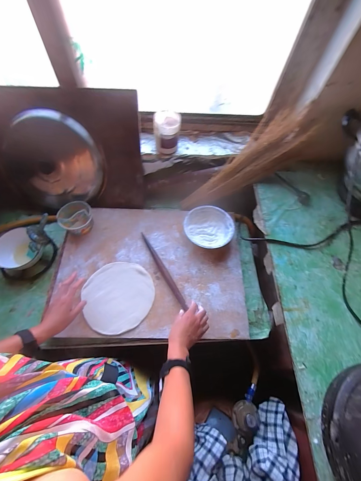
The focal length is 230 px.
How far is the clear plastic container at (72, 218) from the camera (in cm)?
76.9
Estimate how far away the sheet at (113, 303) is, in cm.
68.8
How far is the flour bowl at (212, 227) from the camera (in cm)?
78.5
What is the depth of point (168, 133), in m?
0.73
